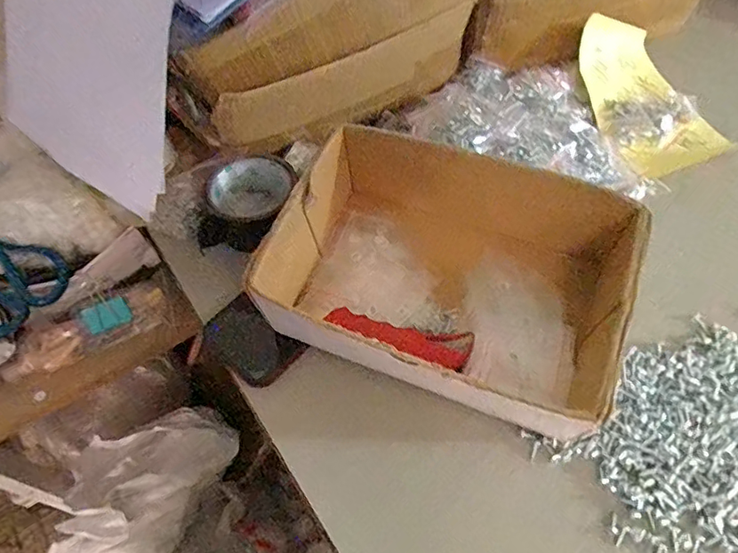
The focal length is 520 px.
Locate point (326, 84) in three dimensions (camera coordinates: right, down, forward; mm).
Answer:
(-42, -189, 514)

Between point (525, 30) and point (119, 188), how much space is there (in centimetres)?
63.4

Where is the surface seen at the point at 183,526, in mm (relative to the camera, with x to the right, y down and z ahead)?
(-246, 332, 691)

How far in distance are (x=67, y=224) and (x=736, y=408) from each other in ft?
1.976

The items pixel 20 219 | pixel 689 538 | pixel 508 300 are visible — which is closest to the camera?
pixel 689 538

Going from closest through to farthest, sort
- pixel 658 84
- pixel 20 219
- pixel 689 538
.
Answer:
1. pixel 689 538
2. pixel 20 219
3. pixel 658 84

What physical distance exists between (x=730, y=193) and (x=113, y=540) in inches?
32.08

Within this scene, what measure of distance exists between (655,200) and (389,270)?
28.3 cm

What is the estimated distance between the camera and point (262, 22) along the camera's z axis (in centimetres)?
42.7

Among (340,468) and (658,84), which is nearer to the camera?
(340,468)

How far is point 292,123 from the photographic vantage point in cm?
52.8

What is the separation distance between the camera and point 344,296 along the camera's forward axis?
1.456ft

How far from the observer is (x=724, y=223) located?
0.504m

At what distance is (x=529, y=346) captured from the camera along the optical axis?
0.409m

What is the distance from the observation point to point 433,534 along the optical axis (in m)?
0.370

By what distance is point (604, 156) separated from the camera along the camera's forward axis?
532 mm

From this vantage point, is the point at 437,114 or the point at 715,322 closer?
the point at 715,322

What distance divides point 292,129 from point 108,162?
39.0 centimetres

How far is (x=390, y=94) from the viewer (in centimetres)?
58.9

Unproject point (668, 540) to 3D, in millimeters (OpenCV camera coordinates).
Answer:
(200, 176, 348)

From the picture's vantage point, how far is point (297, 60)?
18.66 inches

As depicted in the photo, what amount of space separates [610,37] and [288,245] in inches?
19.06

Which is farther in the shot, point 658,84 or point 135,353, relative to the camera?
point 658,84
